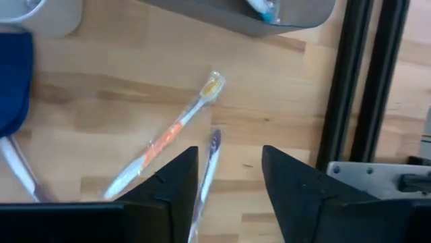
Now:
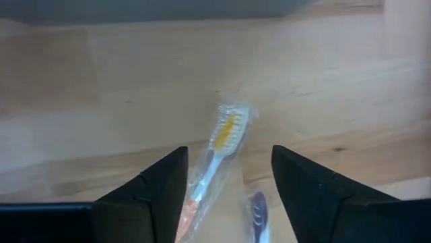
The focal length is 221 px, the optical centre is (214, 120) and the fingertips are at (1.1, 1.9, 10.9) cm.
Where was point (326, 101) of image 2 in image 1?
[266, 91]
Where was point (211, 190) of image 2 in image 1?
[192, 120]
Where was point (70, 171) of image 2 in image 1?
[112, 85]
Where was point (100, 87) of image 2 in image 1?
[147, 40]
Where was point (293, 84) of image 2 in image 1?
[250, 76]
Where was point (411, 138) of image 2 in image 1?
[306, 125]
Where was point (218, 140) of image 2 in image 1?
[204, 92]
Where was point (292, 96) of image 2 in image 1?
[249, 82]
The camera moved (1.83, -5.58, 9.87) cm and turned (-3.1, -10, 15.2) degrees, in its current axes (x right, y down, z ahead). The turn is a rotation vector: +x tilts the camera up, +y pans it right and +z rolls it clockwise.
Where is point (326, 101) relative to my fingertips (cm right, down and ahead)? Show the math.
In image 1: (266, 91)
Lens distortion: small
Without the rotation = (266, 91) rotated by (3.1, 10, -15.2) degrees = (297, 58)
Shift in y = 58 - 101 = -43 px
Pixels from centre = 58 - 120 = -62 px
Depth = (focal length * move down - pixels from centre * move ahead) / shift = (221 * (-5.58) - (-62) * 9.87) / (-43) = (-1233.18 - (-611.94)) / (-43) = -621.24 / (-43) = 14.4 cm
Right of the camera = (x - centre x) * depth / focal length = (326 - 214) * 14.4 / 221 = 7.3 cm
Down from the camera = (y - centre y) * depth / focal length = (101 - 120) * 14.4 / 221 = -1.2 cm
Offset = (right, down, depth) - fingertips = (7.3, -1.2, 14.4) - (1.1, 1.9, 10.9) = (6.2, -3.1, 3.5) cm
If I closed now, would that point be between the fingertips? no
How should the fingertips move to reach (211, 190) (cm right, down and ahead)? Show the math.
In image 1: (192, 120)
Lens distortion: small
Without the rotation = (192, 120) rotated by (3.1, 10, -15.2) degrees = (229, 109)
Shift in y = 109 - 190 = -81 px
Pixels from centre = 109 - 120 = -11 px
Depth = (focal length * move down - pixels from centre * move ahead) / shift = (221 * (-5.58) - (-11) * 9.87) / (-81) = (-1233.18 - (-108.57)) / (-81) = -1124.61 / (-81) = 13.9 cm
Right of the camera = (x - centre x) * depth / focal length = (211 - 214) * 13.9 / 221 = -0.2 cm
Down from the camera = (y - centre y) * depth / focal length = (190 - 120) * 13.9 / 221 = 4.4 cm
Offset = (right, down, depth) - fingertips = (-0.2, 4.4, 13.9) - (1.1, 1.9, 10.9) = (-1.3, 2.5, 3.0) cm
If I closed now, would that point be between the fingertips? no
